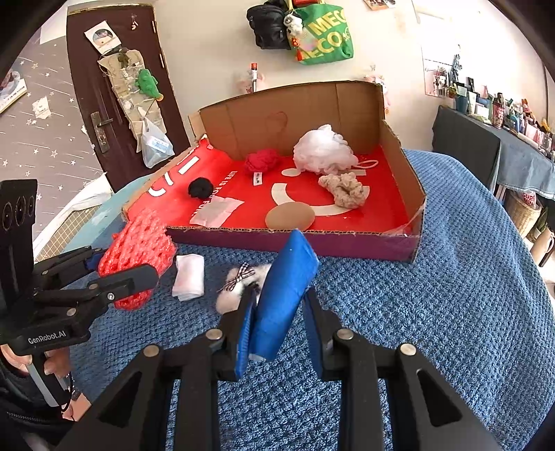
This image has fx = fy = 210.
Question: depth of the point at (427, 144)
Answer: Around 103.7 cm.

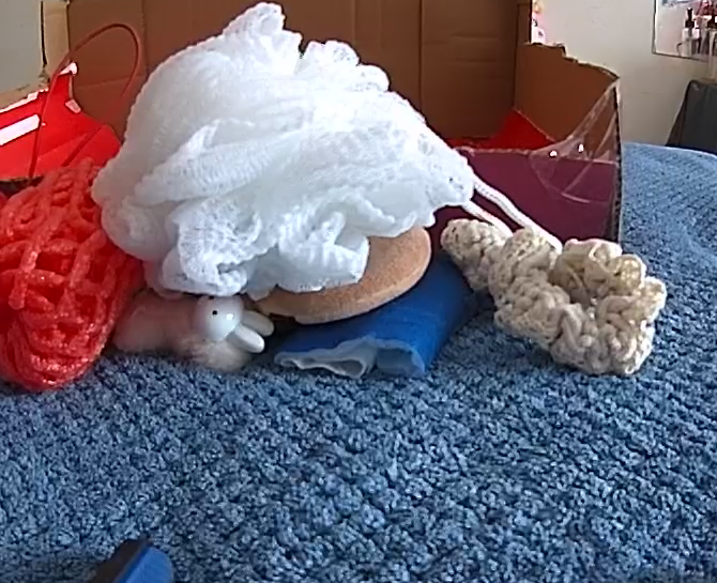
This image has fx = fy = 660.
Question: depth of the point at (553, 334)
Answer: Around 16.3 cm.

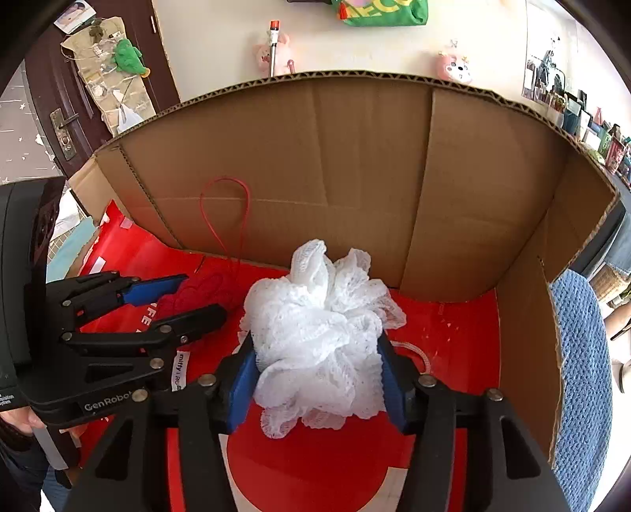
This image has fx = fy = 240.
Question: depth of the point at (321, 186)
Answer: Around 11.6 cm.

